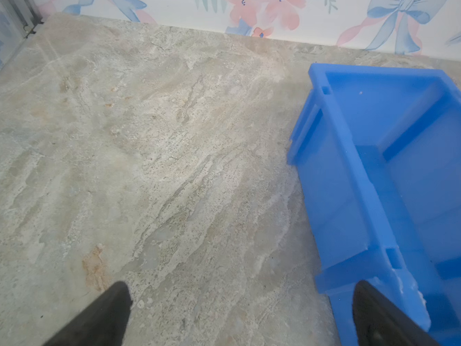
Should you shift left or right to be lined up with the bin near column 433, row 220?
Answer: right
Could you estimate how far the bin is from the camera?
Answer: around 25.2 cm
